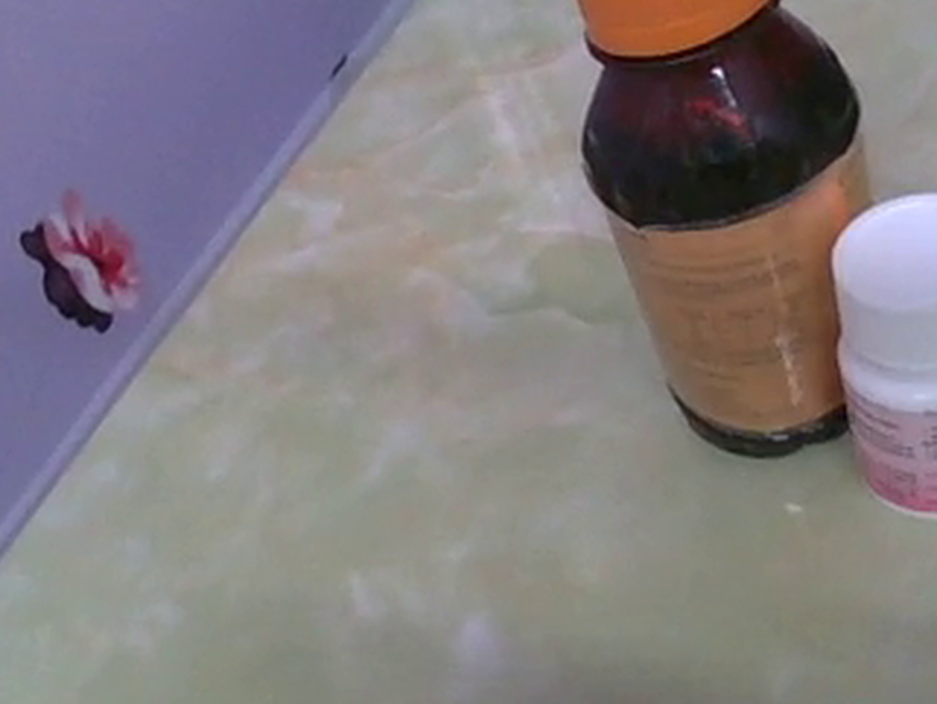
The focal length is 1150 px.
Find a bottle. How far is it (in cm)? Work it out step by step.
Pixel: (719, 144)
Edge pixels: (602, 200), (857, 100)
Span in the image = √((857 − 602)² + (200 − 100)²) = 274 px
Real span ≈ 4.2 cm
Distance from the camera = focal length × real span / span in the image = 1150 × 4.2 / 274 = 17.6 cm
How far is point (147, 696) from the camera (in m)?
0.23
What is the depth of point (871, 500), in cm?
20.5
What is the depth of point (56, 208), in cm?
35.5
